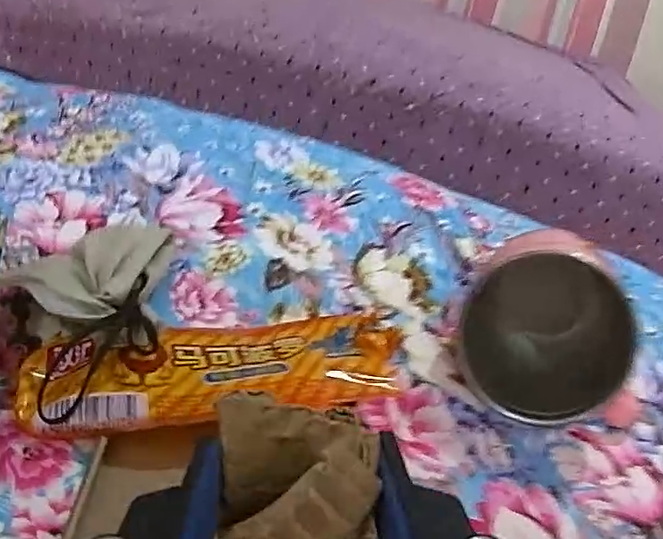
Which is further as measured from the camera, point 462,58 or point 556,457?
point 462,58

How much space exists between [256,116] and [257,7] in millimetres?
397

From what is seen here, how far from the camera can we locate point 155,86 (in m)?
0.94

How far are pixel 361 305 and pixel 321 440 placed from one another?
0.15 m

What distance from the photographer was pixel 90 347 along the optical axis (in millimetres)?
189

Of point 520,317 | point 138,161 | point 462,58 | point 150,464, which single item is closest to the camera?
point 150,464

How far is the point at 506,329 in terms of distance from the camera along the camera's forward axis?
0.24 meters

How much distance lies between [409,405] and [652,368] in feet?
0.51

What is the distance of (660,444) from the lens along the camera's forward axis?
0.726ft

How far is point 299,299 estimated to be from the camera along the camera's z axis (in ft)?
0.83

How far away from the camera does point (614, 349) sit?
0.687 ft

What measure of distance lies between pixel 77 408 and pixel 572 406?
0.649 ft

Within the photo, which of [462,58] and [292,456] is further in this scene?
[462,58]

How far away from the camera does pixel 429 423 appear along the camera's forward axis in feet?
0.69

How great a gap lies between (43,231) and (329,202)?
16.3 centimetres

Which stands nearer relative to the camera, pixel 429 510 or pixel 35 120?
pixel 429 510

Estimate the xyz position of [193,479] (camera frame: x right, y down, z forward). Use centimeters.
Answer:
(-2.5, 3.8, 9.3)

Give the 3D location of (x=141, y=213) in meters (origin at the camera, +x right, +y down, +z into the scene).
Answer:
(-0.103, -0.031, 0.287)

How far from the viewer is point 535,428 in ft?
0.72

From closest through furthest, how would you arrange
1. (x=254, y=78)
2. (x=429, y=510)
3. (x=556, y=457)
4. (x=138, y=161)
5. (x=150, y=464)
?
(x=429, y=510) → (x=150, y=464) → (x=556, y=457) → (x=138, y=161) → (x=254, y=78)

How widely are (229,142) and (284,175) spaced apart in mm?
52

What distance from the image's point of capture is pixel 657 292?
325mm

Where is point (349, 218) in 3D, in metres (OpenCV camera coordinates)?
(0.010, -0.029, 0.316)
